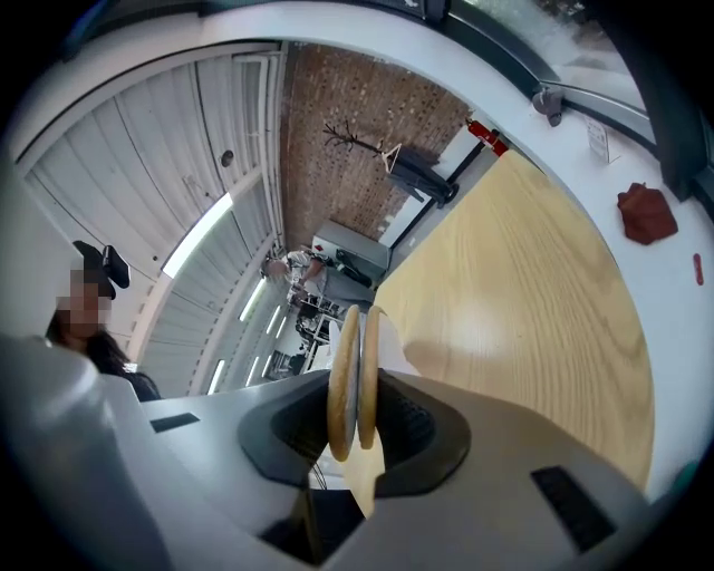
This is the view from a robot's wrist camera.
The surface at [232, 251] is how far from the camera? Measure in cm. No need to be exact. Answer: It's roughly 270 cm from the lens.
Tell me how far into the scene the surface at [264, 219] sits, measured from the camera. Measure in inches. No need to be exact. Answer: Maybe 132 in.
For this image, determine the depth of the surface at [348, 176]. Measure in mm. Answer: Roughly 2283 mm.
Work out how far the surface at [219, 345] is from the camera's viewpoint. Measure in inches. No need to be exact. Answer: Depth: 115 in.
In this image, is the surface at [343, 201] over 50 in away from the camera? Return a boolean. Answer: True
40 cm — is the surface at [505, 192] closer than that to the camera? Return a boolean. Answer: True
